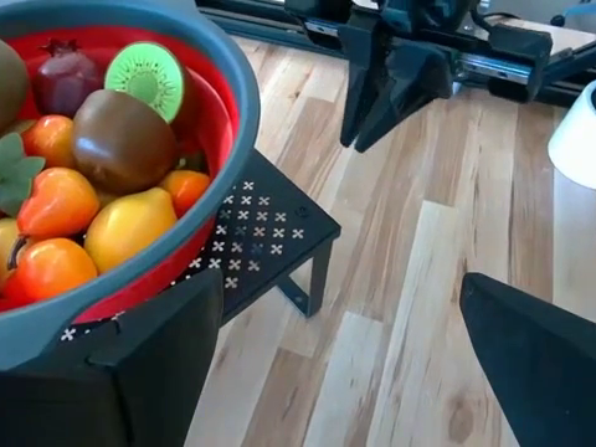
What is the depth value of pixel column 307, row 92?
52.0 cm
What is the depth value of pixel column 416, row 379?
32.2 cm
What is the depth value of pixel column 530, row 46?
22.1 cm
